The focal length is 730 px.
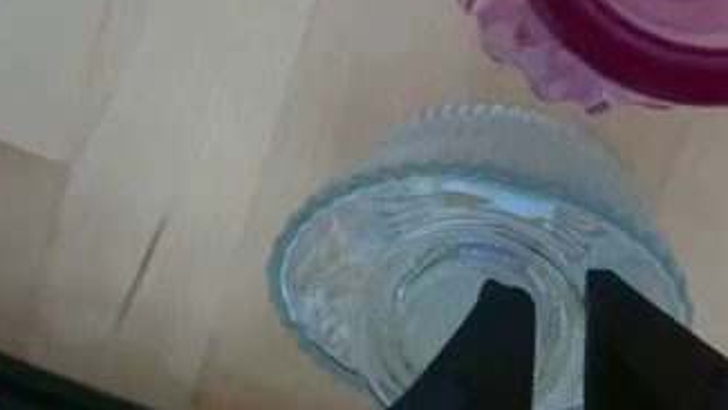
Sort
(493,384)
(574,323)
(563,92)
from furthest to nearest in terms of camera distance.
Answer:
(563,92) → (574,323) → (493,384)

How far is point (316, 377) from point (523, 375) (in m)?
0.14

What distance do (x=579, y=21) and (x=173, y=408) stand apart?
0.610 ft

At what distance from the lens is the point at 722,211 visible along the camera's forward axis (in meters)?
0.17

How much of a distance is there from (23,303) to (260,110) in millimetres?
88

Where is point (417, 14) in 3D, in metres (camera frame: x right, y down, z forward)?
(0.013, -0.045, 0.169)

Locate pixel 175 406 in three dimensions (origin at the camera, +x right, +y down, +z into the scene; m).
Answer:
(-0.051, 0.056, 0.214)

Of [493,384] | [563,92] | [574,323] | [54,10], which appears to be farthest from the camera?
[54,10]

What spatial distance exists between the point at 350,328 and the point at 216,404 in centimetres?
10.9

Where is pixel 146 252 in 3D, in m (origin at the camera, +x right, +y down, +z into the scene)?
(-0.055, 0.012, 0.202)

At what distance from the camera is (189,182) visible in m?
0.19

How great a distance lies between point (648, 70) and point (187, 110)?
147 mm

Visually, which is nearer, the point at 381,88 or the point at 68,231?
the point at 381,88

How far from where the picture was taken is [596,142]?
0.17 m

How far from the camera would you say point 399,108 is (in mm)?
176

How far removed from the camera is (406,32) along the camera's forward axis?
170 millimetres

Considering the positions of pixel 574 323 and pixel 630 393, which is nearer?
pixel 630 393

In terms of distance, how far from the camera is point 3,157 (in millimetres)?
202

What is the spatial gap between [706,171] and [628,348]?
0.11 metres

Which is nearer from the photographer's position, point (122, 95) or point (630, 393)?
point (630, 393)

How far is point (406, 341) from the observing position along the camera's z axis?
0.11m

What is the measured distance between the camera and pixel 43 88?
0.19 metres

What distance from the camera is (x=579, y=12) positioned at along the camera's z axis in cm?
5.7
